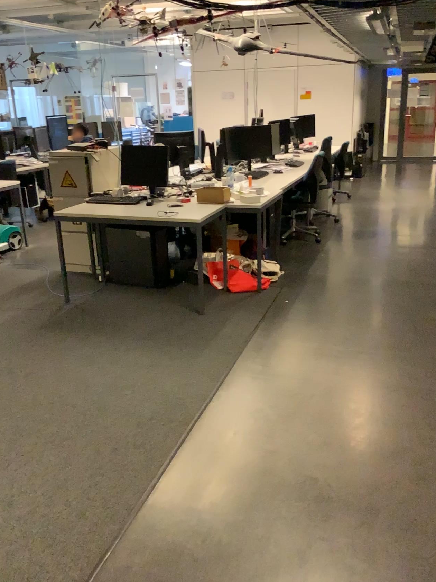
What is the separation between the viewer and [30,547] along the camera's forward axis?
200 centimetres

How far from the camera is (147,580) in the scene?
72.9 inches

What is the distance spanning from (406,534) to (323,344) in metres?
1.63

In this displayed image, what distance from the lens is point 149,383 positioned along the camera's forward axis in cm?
312

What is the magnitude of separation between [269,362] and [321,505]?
1242 mm

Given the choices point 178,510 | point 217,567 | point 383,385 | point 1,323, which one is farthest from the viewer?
point 1,323

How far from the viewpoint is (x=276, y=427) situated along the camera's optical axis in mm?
2670

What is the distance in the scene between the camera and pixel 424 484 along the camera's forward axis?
7.32ft

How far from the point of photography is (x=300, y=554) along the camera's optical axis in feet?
6.34

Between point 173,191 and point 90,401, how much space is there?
96.3 inches

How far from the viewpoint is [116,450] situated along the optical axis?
2522 mm

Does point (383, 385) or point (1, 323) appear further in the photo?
point (1, 323)

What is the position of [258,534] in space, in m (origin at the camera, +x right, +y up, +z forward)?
(0.15, -0.88, 2.02)

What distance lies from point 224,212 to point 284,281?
811mm

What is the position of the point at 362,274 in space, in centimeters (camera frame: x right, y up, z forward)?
(126, 15, 482)

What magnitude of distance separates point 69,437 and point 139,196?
8.57 ft

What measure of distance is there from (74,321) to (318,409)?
6.59 ft

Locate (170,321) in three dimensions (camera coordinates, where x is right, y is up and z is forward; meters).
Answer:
(-0.34, -0.22, 3.99)

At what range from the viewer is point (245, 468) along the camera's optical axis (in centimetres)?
238

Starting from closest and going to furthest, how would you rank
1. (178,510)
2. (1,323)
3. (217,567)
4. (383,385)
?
(217,567) → (178,510) → (383,385) → (1,323)

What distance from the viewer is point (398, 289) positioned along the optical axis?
4.38 m

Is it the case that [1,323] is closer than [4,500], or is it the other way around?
[4,500]
